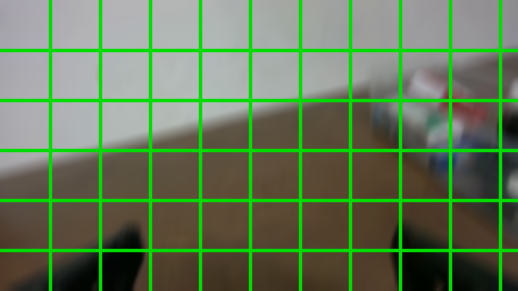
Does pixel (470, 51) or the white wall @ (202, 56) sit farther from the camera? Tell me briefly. Pixel (470, 51) sits farther back.
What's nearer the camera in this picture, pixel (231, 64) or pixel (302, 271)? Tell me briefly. pixel (302, 271)
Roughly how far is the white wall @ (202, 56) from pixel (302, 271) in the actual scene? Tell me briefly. 45.9 centimetres or so.
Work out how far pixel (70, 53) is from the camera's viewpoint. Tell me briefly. Its depth is about 51.1 centimetres.
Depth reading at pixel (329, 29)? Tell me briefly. Approximately 57.4 centimetres.
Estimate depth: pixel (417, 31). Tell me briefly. That's 61.0 centimetres.
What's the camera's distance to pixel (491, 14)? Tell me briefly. Pixel (491, 14) sits about 62.5 centimetres away.
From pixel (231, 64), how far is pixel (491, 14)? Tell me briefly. About 63.3 centimetres, straight-line.
